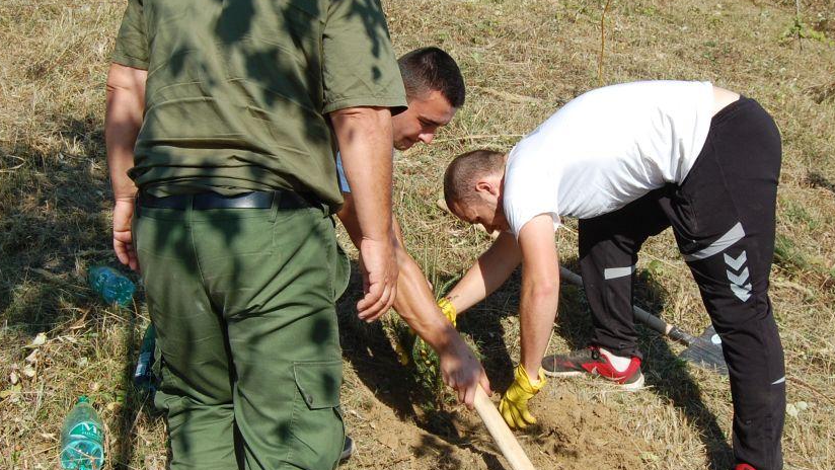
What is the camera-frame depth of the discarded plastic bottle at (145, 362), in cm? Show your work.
Edges: (151, 323), (151, 393)
Real size across the line of sight ≈ 25.8 cm
Size in pixels = 393 − 323 = 70 px
Focal length ≈ 830 px
Distance = focal length × real size / size in pixels = 830 × 25.8 / 70 = 305.9 cm
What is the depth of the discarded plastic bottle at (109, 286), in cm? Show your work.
Edges: (88, 270), (134, 299)
Real size across the line of sight ≈ 22.2 cm
Size in pixels = √((134 − 88)² + (299 − 270)²) = 54 px
Distance = focal length × real size / size in pixels = 830 × 22.2 / 54 = 341.2 cm
